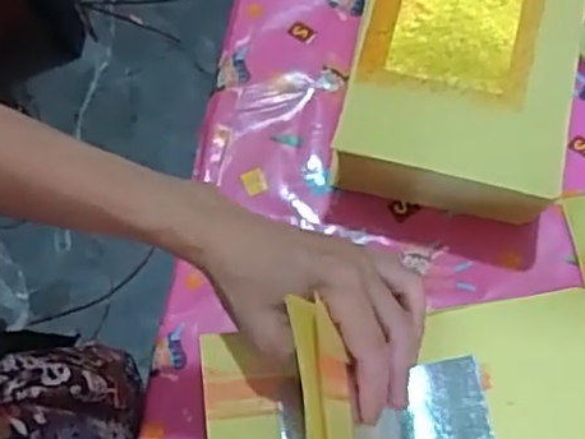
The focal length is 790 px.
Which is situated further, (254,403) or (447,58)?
(447,58)

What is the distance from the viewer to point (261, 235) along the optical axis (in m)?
0.428

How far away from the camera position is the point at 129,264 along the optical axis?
4.735 ft

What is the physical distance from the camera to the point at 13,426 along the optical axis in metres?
0.419

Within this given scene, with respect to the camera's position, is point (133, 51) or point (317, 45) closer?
point (317, 45)

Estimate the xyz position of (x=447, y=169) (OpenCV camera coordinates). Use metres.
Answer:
(0.111, -0.036, 0.573)

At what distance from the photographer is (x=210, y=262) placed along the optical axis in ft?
1.388

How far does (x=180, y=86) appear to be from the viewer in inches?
60.53

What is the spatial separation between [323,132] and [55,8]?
105.7 cm

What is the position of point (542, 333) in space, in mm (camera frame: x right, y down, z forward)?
(142, 65, 445)

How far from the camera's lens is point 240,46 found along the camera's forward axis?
2.276 ft

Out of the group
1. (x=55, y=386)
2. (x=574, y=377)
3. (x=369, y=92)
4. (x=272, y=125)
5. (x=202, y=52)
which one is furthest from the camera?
(x=202, y=52)

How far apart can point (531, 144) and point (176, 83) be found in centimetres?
105.9

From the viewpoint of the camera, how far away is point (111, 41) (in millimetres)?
1565

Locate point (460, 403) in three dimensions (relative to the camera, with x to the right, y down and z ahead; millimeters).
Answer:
(96, 105, 444)

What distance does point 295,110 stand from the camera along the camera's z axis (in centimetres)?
67.4

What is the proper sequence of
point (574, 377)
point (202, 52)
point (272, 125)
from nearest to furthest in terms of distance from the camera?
point (574, 377) < point (272, 125) < point (202, 52)

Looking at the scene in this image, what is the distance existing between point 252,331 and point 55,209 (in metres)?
0.121

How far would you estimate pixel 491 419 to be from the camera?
0.437 meters

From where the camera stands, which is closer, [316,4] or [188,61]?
[316,4]

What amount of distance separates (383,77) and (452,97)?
54mm

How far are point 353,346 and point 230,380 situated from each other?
84 mm

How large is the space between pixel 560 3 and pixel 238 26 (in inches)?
10.42
